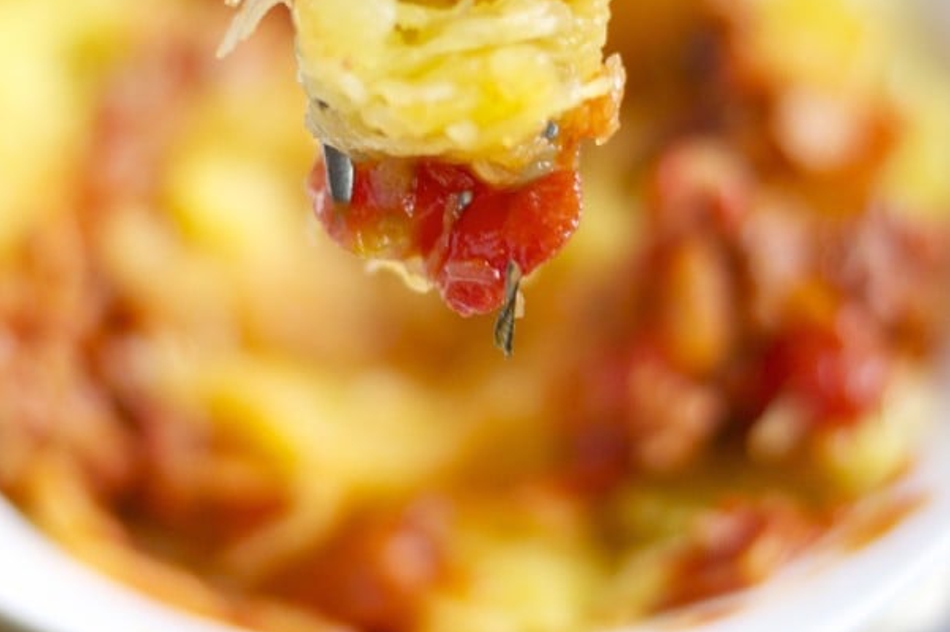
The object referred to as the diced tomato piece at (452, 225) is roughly 2.2 centimetres long.
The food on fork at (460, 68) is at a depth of 24.2 centimetres.
